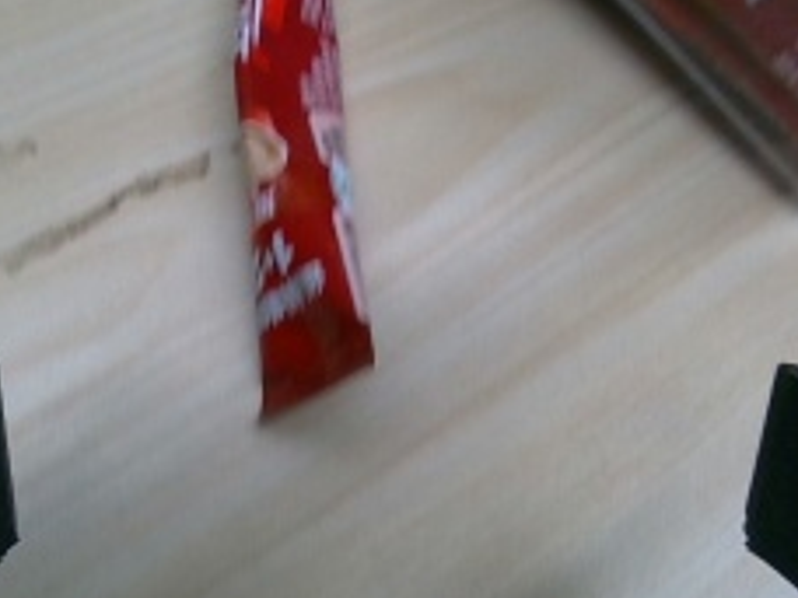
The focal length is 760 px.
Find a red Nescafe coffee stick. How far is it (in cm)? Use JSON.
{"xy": [288, 75], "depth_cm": 15.5}
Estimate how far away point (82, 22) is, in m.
0.176
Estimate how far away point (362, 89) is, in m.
0.169
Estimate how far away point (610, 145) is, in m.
0.163
